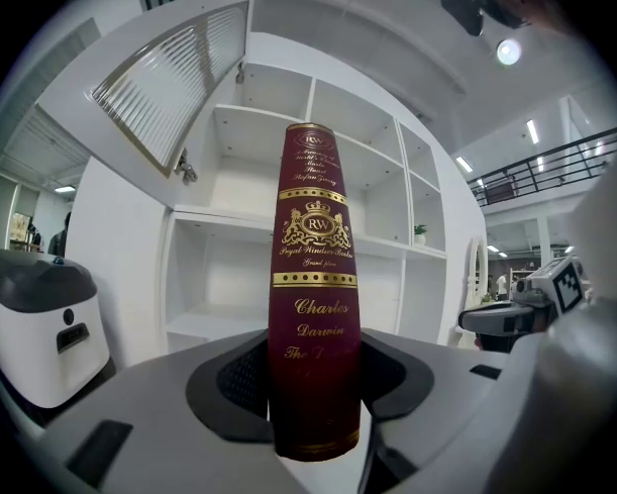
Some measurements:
What's the camera depth reading for the point at (176, 238)? A rough figure will do. Tell me briefly.
Estimated at 28 centimetres.

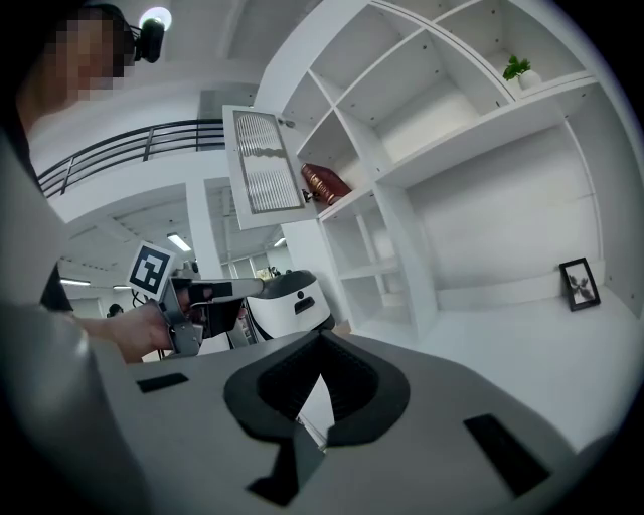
What's the camera depth reading for the point at (370, 157)? A rough figure will do. Tell me briefly.
Estimated at 42 centimetres.

